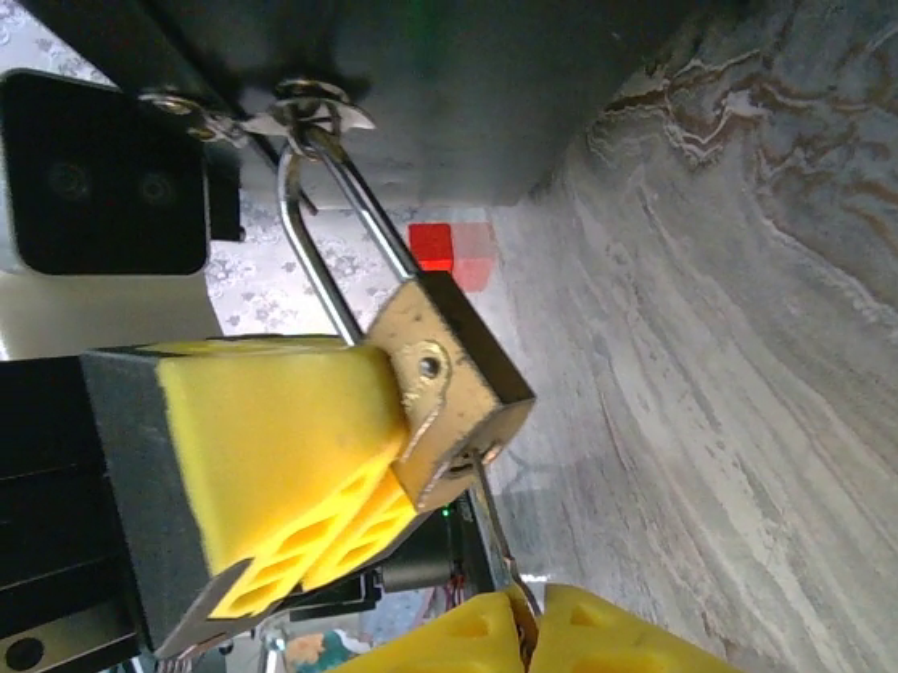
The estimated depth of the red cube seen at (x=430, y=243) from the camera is 44.1 cm.
